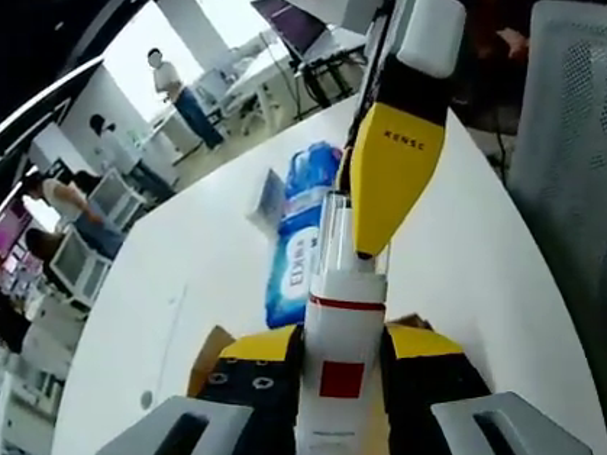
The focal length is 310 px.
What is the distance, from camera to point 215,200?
76.4 cm

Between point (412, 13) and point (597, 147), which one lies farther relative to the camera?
point (597, 147)

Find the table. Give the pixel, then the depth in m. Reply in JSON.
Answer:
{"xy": [194, 270], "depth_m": 0.596}

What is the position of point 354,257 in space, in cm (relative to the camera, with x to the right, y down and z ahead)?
(1.8, 1.1, 11.0)

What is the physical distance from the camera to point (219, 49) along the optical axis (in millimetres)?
4243

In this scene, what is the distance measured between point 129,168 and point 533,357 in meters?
3.720

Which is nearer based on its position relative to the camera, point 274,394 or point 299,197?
point 274,394

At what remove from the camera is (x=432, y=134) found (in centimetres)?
9.1

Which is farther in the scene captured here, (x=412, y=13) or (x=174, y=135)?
(x=174, y=135)

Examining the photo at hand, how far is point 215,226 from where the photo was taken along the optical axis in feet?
2.196

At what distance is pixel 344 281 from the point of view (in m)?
0.108

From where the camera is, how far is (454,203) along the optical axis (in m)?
0.341

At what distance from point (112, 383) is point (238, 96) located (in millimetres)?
3688

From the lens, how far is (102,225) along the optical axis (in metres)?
2.496

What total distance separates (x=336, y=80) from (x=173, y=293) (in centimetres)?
231.3

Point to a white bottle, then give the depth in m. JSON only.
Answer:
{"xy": [339, 406], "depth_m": 0.101}

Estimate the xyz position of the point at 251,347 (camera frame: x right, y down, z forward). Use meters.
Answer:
(-0.018, 0.040, 0.095)

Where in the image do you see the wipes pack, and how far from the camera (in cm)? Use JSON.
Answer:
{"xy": [303, 229], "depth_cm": 42.4}

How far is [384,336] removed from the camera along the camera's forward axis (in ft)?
0.355

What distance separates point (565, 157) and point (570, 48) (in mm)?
105
